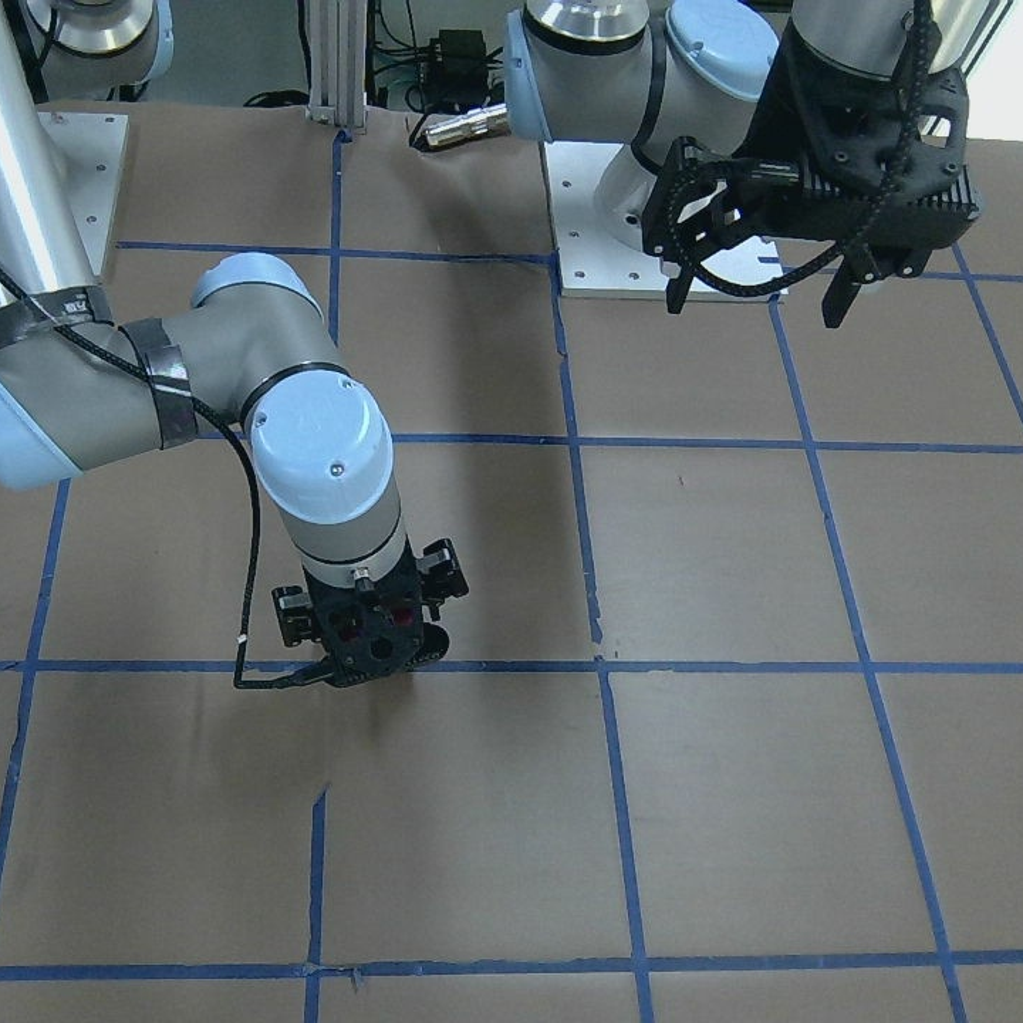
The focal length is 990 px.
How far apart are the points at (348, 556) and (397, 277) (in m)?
0.55
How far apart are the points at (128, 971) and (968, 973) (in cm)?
63.3
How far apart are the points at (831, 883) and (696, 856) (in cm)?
10.6
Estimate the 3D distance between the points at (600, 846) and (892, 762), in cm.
26.3
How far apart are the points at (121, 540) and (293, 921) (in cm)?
36.7
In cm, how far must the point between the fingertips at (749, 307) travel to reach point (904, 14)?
20.2
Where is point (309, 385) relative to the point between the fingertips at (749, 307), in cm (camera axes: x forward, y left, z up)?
-3.2, 25.7, -5.1
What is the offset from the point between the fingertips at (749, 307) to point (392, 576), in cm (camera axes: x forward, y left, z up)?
7.8, 21.2, -16.3
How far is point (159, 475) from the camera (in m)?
0.94
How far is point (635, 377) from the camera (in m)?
1.03
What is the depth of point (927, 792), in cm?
82.7
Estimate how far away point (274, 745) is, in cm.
82.0
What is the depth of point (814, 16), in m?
0.42
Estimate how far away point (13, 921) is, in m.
0.74
